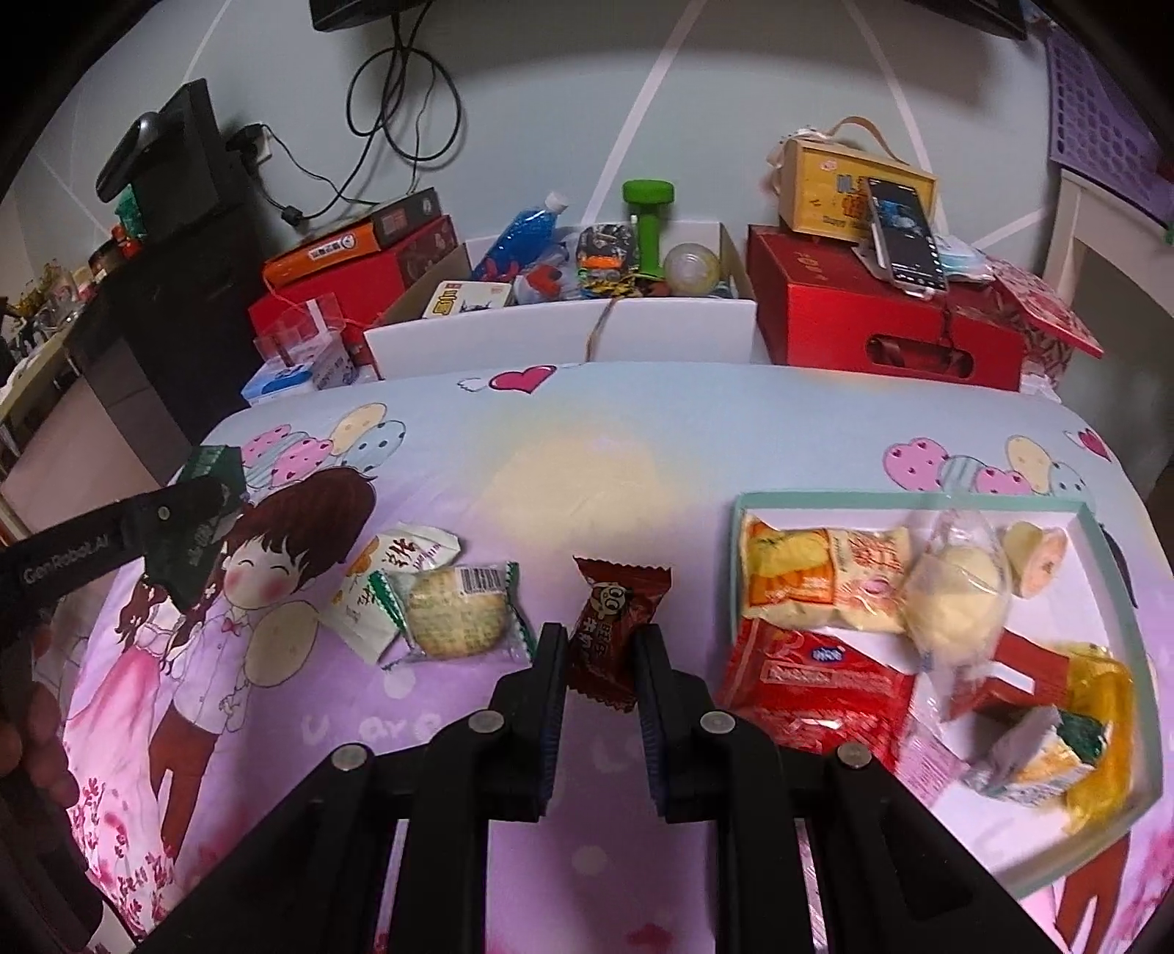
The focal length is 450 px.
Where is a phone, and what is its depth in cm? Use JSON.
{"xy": [902, 236], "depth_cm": 33.6}
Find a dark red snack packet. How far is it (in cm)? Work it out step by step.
Location: (625, 594)
Endpoints: (606, 703), (624, 565)
Size in pixels = sqrt((624 - 606)**2 + (703 - 565)**2) = 139 px
True size ~ 3.9 cm
Depth = focal length * true size / size in pixels = 450 * 3.9 / 139 = 12.6 cm
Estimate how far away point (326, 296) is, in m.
0.490
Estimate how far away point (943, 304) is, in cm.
33.7
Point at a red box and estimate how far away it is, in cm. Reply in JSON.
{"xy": [365, 286], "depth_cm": 48.8}
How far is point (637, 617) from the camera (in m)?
0.119
